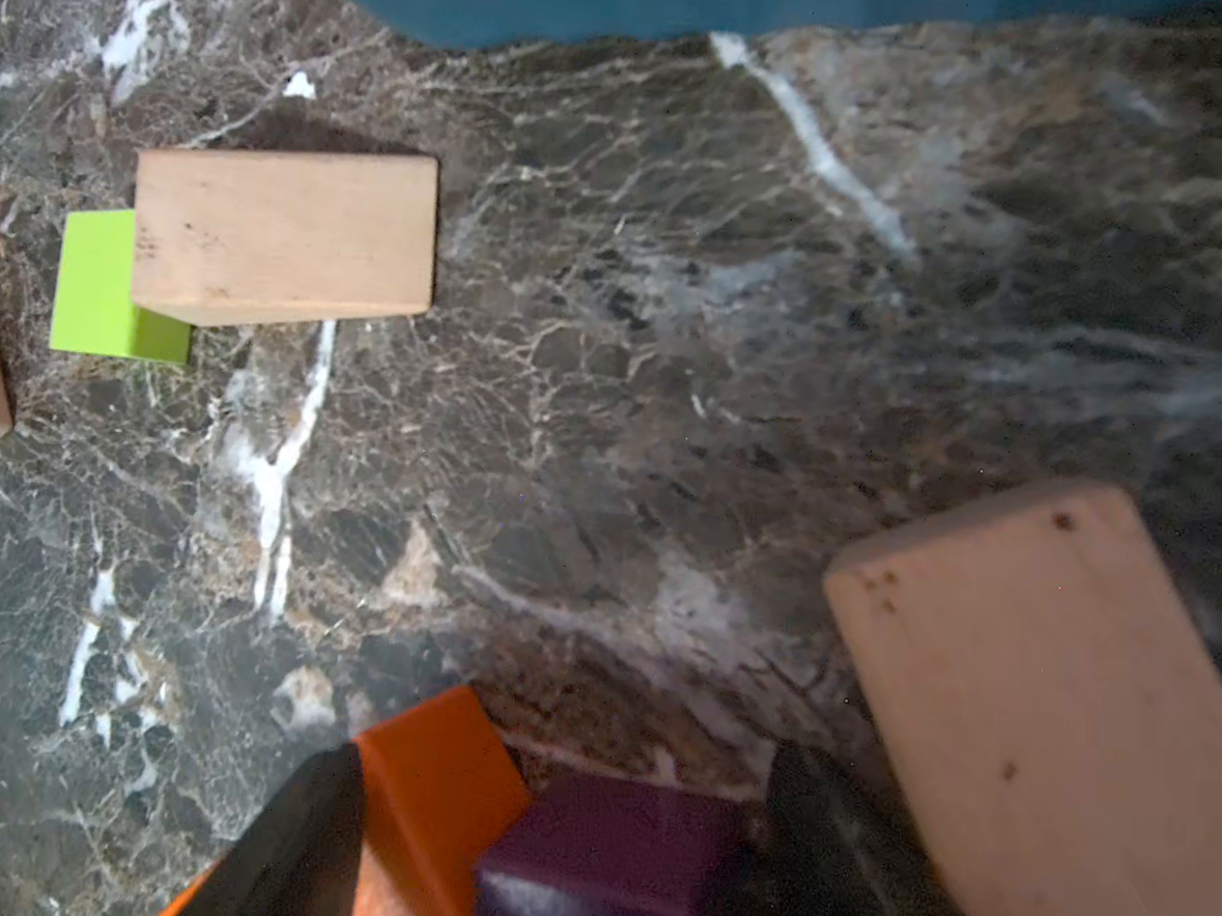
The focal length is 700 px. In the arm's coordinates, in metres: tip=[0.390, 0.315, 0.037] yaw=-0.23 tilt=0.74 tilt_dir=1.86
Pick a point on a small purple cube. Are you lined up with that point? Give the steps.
Small purple cube: pixel (595, 874)
Going straight down, the gripper lands at: (614, 745)
Offset right in the image ≈ 0.007 m, after correcting for the viewing angle (in raw pixels, the point is left of the landing spot)
Offset up in the image ≈ -0.005 m
Image right, in the arm's axes = (cos(yaw), sin(yaw)) = (cos(-0.23), sin(-0.23)) = (0.974, -0.228)
Image up, in the arm's axes = (-sin(yaw), cos(yaw)) = (0.228, 0.974)
Move = offset right × image right + offset up × image up = 0.007 × (0.974, -0.228) + (-0.005) × (0.228, 0.974) = (0.006, -0.006) m
New position = tip + move = (0.390, 0.315) + (0.006, -0.006) = (0.396, 0.309) m
Length of the move = √(0.006² + (-0.006)²) = 0.008 m
Lined up (within 0.02 m)? 0.008 < 0.02, so yes
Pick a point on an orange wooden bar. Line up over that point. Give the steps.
Orange wooden bar: pixel (434, 785)
Going straight down, the gripper lands at: (614, 745)
Offset right in the image ≈ -0.019 m
Offset up in the image ≈ -0.002 m
Image right, in the arm's axes = (cos(yaw), sin(yaw)) = (cos(-0.23), sin(-0.23)) = (0.974, -0.228)
Image up, in the arm's axes = (-sin(yaw), cos(yaw)) = (0.228, 0.974)
Move = offset right × image right + offset up × image up = -0.019 × (0.974, -0.228) + (-0.002) × (0.228, 0.974) = (-0.019, 0.002) m
New position = tip + move = (0.390, 0.315) + (-0.019, 0.002) = (0.371, 0.317) m
Length of the move = √((-0.019)² + 0.002²) = 0.019 m
Lined up before moving (within 0.02 m)? 0.019 < 0.02, so yes
